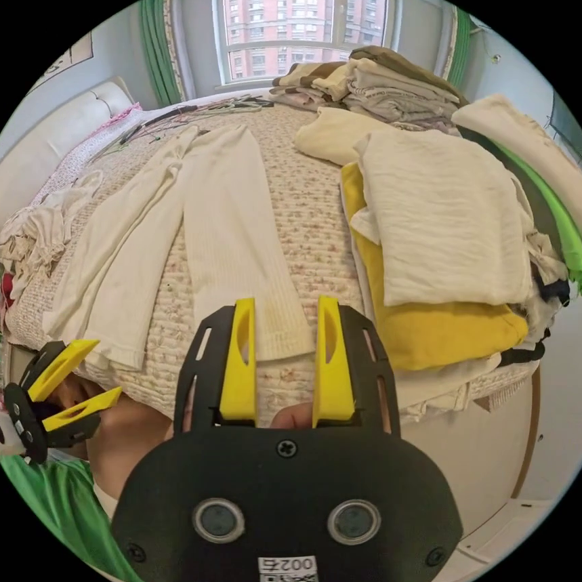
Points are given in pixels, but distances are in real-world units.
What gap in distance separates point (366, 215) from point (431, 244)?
7.7 centimetres

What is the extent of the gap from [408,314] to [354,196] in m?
0.177

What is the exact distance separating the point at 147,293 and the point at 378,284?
0.286 m

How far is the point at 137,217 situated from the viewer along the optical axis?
0.288 m

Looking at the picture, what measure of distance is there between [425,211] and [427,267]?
0.055 m

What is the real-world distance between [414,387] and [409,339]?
6.6 cm

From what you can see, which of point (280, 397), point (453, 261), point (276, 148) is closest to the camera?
point (453, 261)

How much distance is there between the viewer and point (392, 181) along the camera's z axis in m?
0.155

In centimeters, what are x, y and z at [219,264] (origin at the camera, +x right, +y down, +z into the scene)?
(-9.5, -3.6, 24.0)

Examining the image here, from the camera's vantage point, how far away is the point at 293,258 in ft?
0.789

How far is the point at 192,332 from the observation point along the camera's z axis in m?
0.199

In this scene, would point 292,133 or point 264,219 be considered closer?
point 264,219

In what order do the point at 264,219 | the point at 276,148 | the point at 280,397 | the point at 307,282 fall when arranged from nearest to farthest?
the point at 280,397
the point at 307,282
the point at 264,219
the point at 276,148

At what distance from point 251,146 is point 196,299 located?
0.425 m

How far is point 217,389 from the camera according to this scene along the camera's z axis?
0.207 ft

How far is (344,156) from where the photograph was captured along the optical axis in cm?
31.5

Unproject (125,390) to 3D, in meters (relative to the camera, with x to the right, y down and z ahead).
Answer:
(-0.231, 0.134, 0.179)

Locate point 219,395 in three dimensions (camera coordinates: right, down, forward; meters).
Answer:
(-0.027, 0.039, 0.062)

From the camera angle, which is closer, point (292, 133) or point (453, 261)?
point (453, 261)

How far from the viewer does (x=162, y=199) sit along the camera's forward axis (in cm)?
32.0

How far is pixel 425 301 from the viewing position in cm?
12.4

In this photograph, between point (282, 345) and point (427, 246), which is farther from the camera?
point (282, 345)

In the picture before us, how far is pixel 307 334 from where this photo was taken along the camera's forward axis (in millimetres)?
194
